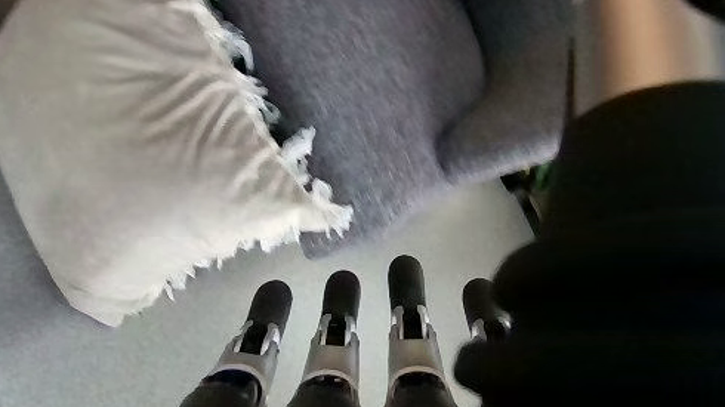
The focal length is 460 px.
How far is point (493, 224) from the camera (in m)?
1.702
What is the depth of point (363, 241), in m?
0.599
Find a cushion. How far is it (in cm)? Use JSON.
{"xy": [144, 166], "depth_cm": 47.0}
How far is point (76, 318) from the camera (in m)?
0.648
